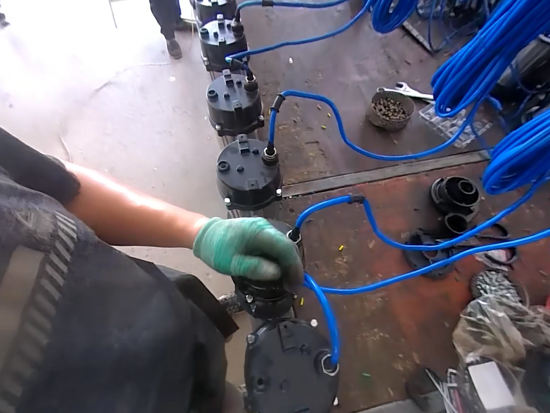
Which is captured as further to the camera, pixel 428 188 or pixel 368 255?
pixel 428 188

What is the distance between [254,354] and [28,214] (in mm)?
275

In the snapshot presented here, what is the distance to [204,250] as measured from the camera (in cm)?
31.8

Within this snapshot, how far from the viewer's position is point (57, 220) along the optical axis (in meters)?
0.21

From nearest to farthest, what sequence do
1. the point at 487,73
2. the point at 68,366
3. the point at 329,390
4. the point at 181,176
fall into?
the point at 68,366
the point at 329,390
the point at 487,73
the point at 181,176

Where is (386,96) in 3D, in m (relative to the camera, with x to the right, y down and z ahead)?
(0.360, -0.353, 0.817)

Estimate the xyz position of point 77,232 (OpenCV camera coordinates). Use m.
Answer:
(-0.170, 0.023, 0.219)

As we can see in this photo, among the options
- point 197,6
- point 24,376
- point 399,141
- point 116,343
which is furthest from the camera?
point 399,141

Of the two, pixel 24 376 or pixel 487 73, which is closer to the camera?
pixel 24 376

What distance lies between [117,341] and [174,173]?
1.67m

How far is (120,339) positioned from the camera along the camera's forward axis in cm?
22.6

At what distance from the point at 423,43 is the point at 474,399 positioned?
116.4 cm

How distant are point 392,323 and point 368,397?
15.2cm

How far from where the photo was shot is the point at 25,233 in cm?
17.9

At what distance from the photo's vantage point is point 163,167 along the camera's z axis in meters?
1.75

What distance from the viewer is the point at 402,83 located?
32.61 inches

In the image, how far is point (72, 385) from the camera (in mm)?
187

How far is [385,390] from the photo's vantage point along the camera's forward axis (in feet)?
1.67

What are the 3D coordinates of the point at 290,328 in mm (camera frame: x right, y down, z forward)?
(19, 156, 326)

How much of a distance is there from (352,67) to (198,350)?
977mm

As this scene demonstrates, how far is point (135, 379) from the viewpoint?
9.33 inches

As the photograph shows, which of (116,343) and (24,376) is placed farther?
(116,343)

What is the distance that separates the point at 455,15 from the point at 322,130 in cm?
69.5
